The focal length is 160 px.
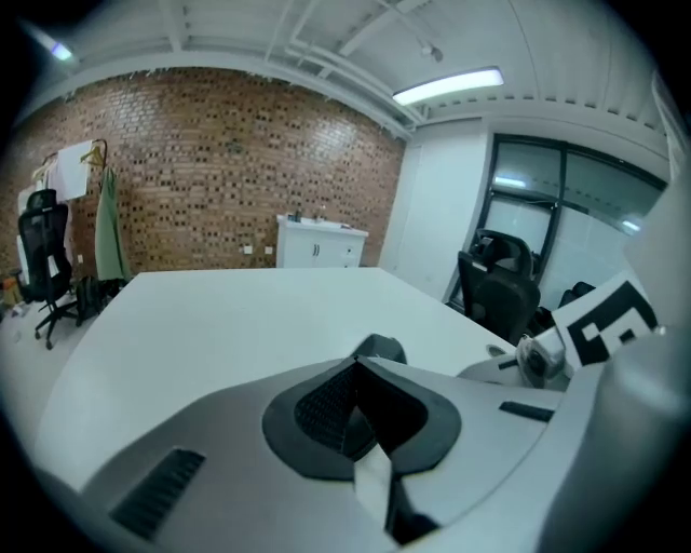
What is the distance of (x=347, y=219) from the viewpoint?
2.245 meters

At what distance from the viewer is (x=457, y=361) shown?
0.239 meters

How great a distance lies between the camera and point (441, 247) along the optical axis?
1.967 m

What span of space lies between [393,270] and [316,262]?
139.3cm

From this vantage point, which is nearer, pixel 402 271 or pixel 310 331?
pixel 310 331

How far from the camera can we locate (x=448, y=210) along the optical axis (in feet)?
5.992

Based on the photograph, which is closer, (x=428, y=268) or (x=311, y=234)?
(x=311, y=234)

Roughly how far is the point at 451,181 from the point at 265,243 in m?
2.439

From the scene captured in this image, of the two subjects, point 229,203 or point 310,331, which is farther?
point 229,203

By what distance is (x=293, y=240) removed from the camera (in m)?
1.510

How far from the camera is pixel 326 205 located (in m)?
1.996

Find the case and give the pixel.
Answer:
[381, 349]

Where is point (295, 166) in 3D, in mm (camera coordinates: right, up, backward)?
(-636, 1247, -1589)

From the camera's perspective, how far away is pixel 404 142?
85.22 inches

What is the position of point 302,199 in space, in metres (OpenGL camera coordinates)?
(-0.583, 0.933, -1.804)

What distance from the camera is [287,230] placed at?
144.2cm

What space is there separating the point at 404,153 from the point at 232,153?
2.438 m

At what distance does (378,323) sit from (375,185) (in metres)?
2.440
